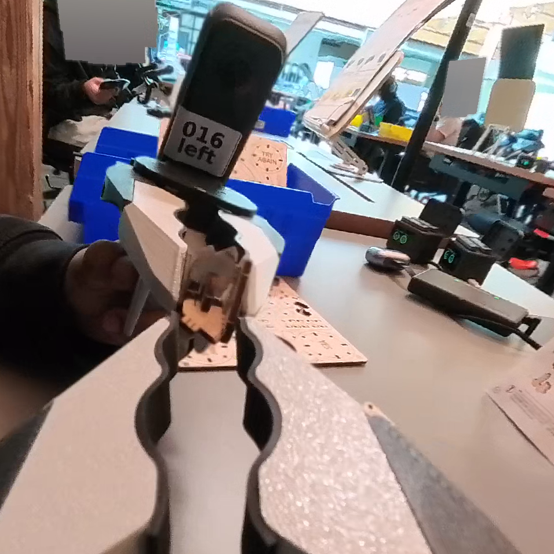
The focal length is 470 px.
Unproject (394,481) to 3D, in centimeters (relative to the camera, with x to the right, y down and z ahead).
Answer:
(1.9, 3.6, 7.7)

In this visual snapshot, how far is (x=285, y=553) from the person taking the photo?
0.063m

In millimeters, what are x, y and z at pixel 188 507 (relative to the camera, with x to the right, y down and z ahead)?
(-48, 124, 224)

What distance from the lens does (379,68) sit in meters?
1.286

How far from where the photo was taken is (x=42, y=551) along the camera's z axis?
2.22 inches

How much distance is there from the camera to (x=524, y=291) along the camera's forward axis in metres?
0.796

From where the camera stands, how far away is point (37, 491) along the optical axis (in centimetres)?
6.6

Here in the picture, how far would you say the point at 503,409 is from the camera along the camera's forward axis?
414mm

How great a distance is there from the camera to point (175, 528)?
20.9 cm

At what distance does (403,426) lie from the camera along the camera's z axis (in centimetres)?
35.1

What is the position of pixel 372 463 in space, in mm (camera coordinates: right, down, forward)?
(16, 34, 81)

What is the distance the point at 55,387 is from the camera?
0.286m
